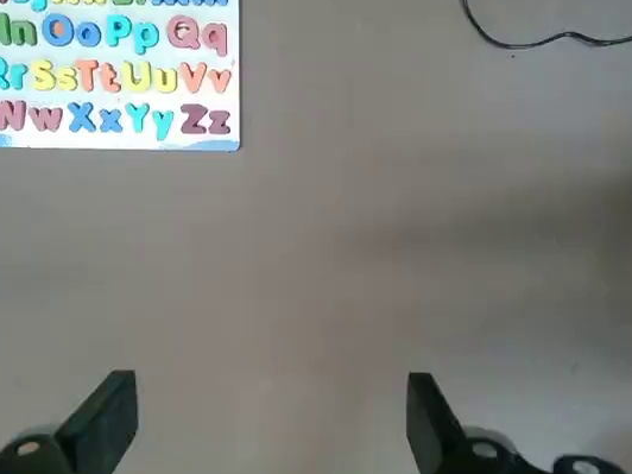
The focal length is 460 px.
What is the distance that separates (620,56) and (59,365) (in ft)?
2.514

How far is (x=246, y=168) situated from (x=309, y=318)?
202 millimetres

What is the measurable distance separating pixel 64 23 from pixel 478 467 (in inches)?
22.54

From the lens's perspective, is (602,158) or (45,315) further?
(45,315)

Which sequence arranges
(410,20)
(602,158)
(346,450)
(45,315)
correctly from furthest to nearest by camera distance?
(346,450) → (45,315) → (602,158) → (410,20)

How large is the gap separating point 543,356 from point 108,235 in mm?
565

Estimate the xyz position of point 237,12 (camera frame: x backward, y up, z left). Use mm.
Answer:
(-487, 242, 85)

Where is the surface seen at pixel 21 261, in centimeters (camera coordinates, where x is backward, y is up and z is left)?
(-55.4, -3.1, 36.4)

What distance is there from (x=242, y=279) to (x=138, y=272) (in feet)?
0.424

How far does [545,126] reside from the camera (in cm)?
52.7

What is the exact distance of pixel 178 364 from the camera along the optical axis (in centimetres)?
59.2

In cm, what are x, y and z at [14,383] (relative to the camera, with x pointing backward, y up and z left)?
(-59.5, -19.4, 40.0)

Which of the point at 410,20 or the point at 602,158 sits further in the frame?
the point at 602,158

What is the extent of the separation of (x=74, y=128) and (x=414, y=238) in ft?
1.364

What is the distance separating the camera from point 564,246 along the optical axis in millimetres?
563

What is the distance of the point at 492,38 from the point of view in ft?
1.647

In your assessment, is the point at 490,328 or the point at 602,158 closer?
the point at 602,158

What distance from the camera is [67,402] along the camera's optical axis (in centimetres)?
60.3

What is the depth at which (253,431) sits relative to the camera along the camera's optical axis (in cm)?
61.9

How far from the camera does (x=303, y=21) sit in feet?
1.620

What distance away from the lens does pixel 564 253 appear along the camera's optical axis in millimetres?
565

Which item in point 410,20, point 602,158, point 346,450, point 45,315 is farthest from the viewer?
point 346,450

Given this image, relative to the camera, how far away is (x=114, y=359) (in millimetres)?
589
